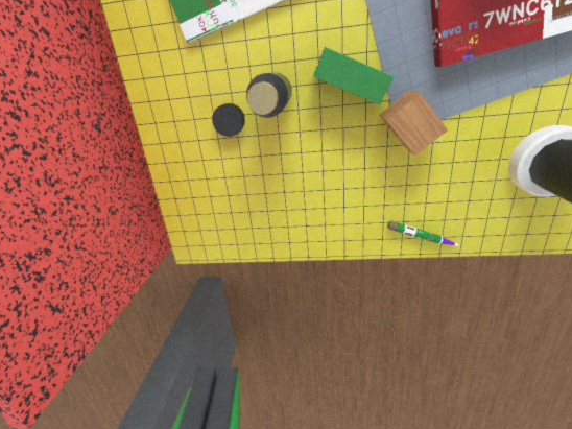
Find the depth of the bottle seen at [267, 94]. [inches] Answer: 11.8
How far into the scene is the marker seen at [419, 233], counting from the camera, in inches? Answer: 18.3
The cap seen at [228, 119]: more than 7 inches from the lens or not? True or false? Answer: True
From this vantage point, how far off is the point at [411, 0], in inches? Answer: 13.8
How far apart, point to point, are the cap seen at [228, 119] and the marker seen at [419, 233], in inches? Answer: 12.7
